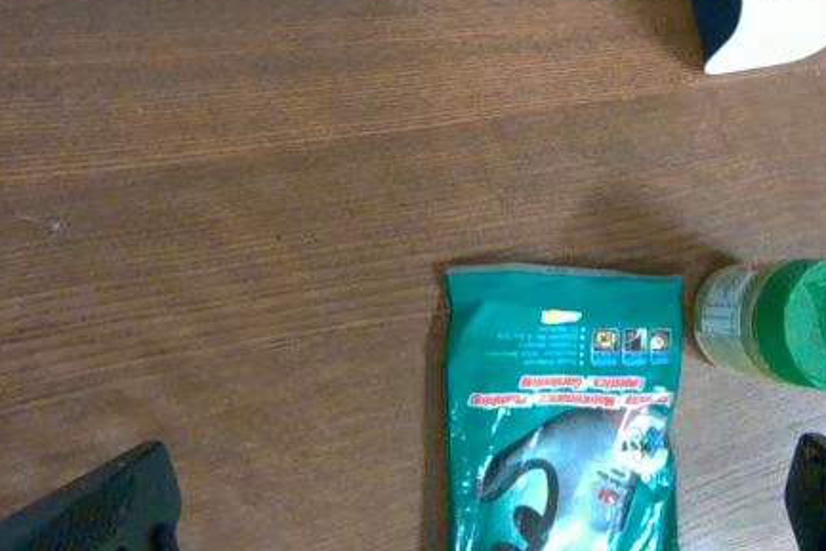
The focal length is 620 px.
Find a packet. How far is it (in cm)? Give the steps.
Position in the image: (567, 332)
Opposite edges: (451, 430), (668, 430)
Size in the image = 668 − 451 = 217 px
True size ≈ 12.4 cm
Distance from the camera = focal length × true size ÷ size in the image = 620 × 12.4 ÷ 217 = 35.4 cm
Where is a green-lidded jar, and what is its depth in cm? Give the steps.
Position in the image: (792, 319)
Opposite edges: (793, 262), (793, 384)
Size in the image = 384 − 262 = 122 px
True size ≈ 6.1 cm
Distance from the camera = focal length × true size ÷ size in the image = 620 × 6.1 ÷ 122 = 31.0 cm
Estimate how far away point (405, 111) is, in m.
0.347
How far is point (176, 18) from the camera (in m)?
0.322
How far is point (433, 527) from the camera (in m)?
0.335
